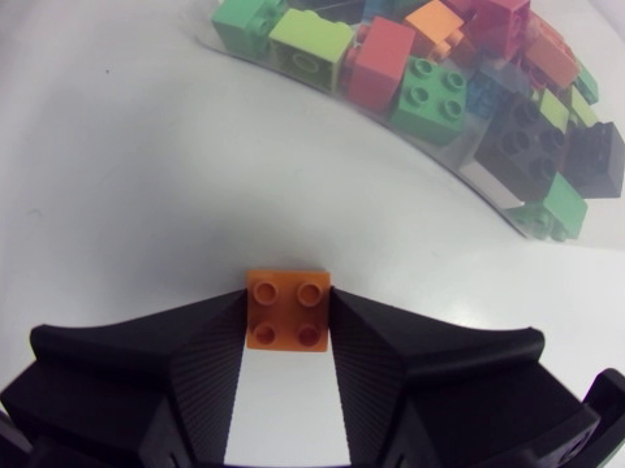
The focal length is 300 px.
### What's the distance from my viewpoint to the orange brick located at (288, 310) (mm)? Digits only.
99

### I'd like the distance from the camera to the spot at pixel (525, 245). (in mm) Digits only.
131

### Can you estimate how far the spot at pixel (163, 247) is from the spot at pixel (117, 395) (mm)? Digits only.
101

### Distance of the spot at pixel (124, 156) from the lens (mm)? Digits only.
131

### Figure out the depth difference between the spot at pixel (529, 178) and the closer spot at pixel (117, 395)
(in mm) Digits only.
51

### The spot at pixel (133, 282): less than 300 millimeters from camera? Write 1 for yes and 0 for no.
1

